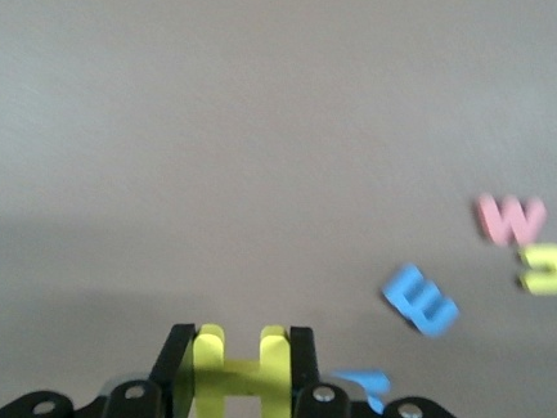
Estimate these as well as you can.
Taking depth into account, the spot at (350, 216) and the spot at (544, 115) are 5 in apart.
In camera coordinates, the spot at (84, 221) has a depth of 11 in.
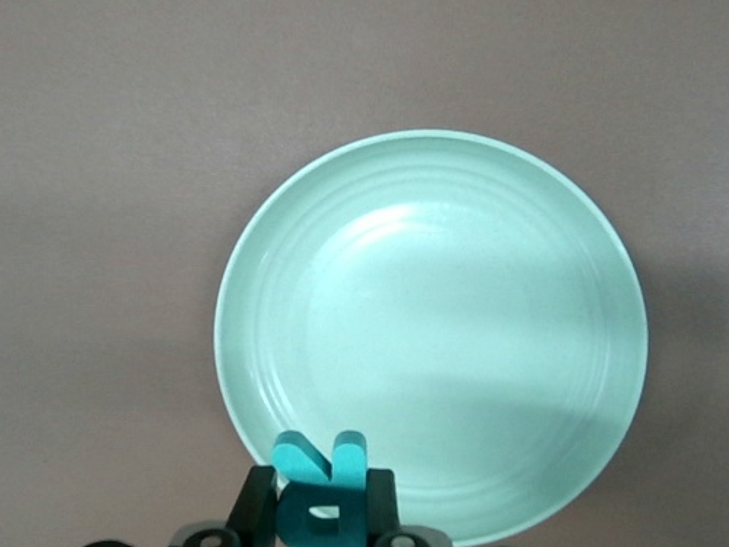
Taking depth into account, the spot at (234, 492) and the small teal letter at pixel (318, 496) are 8 in apart.
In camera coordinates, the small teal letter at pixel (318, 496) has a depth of 6 in.
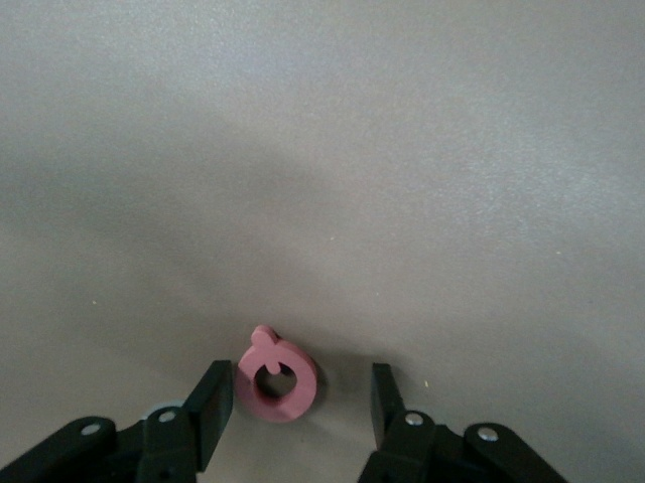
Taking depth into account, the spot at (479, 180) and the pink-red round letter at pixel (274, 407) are 5 in apart.
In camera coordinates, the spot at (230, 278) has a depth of 6 in.
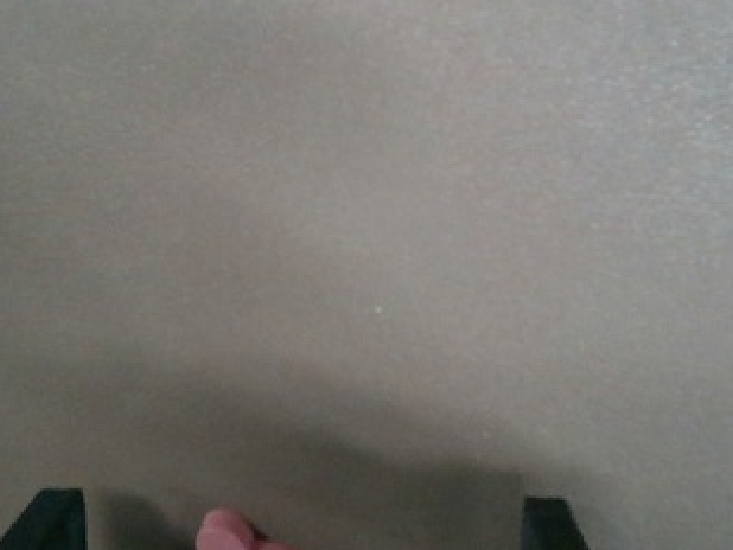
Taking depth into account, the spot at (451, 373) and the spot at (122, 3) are 3 in apart.
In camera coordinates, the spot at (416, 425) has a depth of 6 in.
